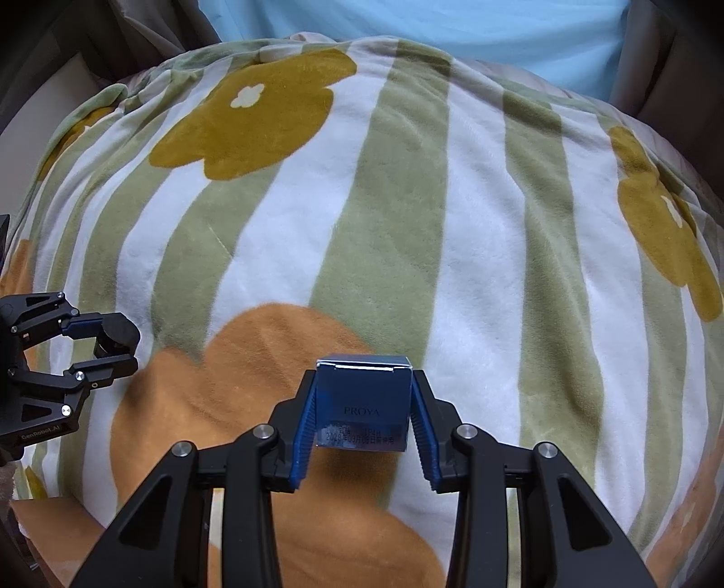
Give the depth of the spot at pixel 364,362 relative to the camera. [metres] Roughly 0.100 metres from the viewpoint.
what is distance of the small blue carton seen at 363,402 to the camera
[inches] It's roughly 3.8 inches from the lens.
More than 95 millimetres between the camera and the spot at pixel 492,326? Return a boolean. True
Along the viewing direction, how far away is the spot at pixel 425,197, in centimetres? The spot at pixel 425,197 sits about 18.7 centimetres away.
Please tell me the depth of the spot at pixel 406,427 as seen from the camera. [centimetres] 9.6 centimetres from the camera.
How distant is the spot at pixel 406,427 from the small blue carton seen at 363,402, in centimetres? I get 1.9 centimetres.
